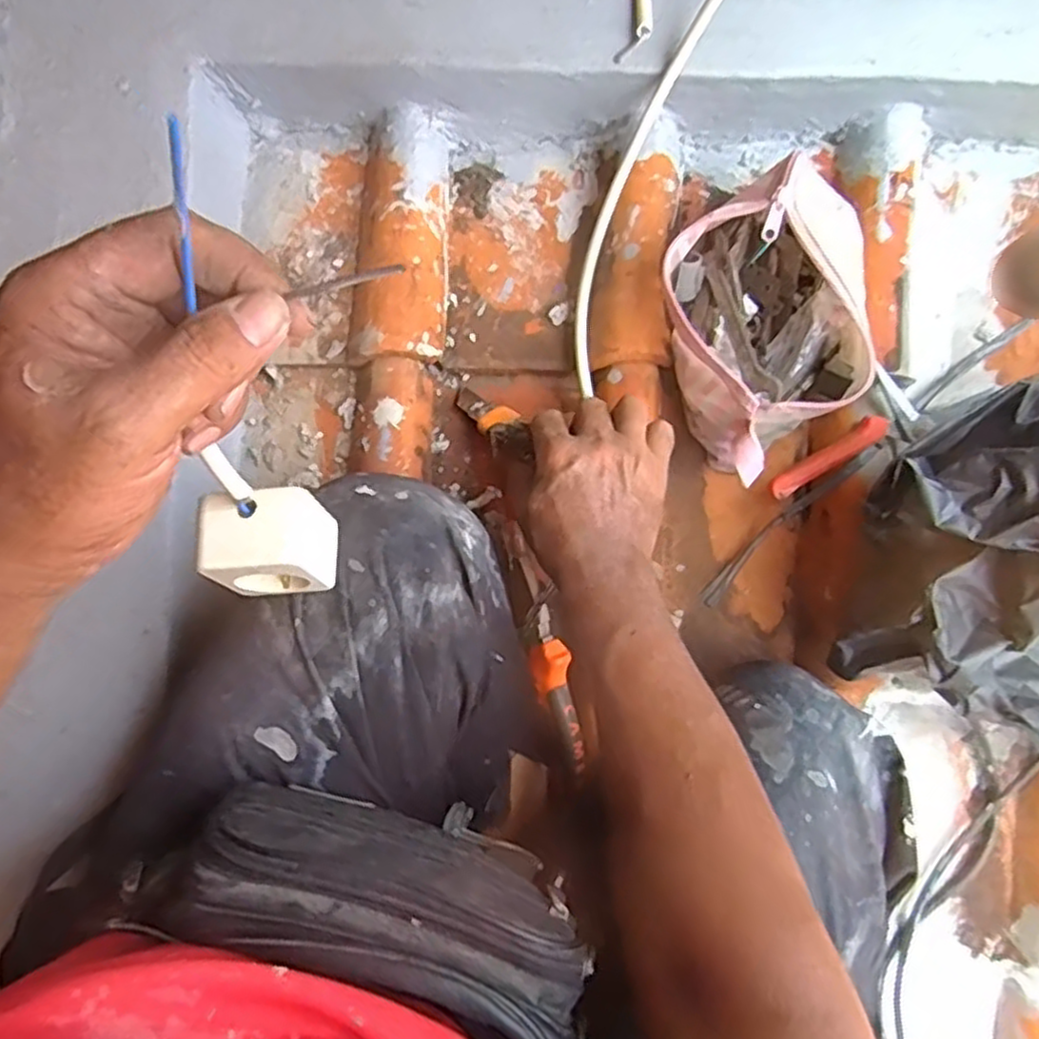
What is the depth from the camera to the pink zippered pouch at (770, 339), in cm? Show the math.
Edge pixels: (753, 182), (751, 486)
Physical span across the line of sight ≈ 21.8 cm
Span in pixels = √((753 - 751)² + (486 - 182)²) = 304 px
Focal length ≈ 720 px
Depth = focal length × physical span / span in pixels = 720 × 21.8 / 304 = 51.6 cm
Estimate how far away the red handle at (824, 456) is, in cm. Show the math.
Edge pixels: (772, 496), (887, 420)
Physical span across the line of sight ≈ 10.3 cm
Span in pixels = √((887 - 772)² + (496 - 420)²) = 138 px
Depth = focal length × physical span / span in pixels = 720 × 10.3 / 138 = 53.7 cm
